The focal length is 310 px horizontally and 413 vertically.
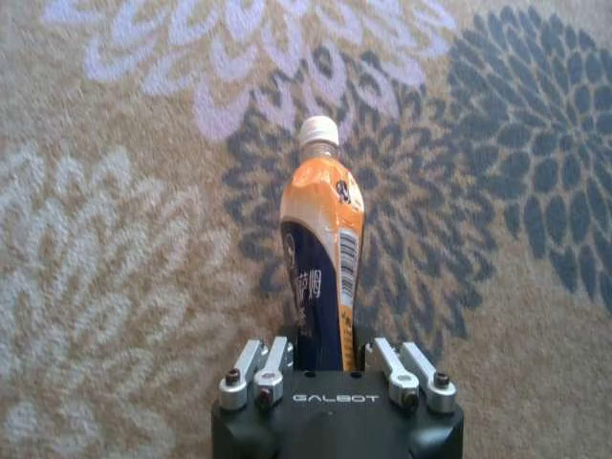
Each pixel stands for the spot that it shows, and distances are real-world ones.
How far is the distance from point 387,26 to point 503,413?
0.356 metres

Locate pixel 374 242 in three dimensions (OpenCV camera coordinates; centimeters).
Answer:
(6.1, 0.6, 29.3)

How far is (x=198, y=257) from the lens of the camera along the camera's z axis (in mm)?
259

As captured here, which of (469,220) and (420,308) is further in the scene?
(469,220)

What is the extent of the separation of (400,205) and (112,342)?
0.264 m

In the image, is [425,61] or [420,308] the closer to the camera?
[420,308]

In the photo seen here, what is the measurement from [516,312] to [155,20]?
17.25 inches

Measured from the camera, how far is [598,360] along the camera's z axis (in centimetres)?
29.1

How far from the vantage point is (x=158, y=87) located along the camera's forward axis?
1.019 ft

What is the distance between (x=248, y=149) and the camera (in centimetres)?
30.4

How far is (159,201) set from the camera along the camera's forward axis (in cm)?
27.0

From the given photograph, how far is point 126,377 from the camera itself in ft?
0.723

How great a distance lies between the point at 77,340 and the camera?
0.223 metres

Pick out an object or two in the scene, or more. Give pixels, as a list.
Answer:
- bottle (323, 278)

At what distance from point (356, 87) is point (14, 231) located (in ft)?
1.089

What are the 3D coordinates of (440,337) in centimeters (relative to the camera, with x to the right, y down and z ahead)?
(11.4, 6.8, 27.2)

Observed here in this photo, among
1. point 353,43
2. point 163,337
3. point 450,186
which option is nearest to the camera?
point 163,337

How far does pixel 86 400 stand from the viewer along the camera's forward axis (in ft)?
0.694
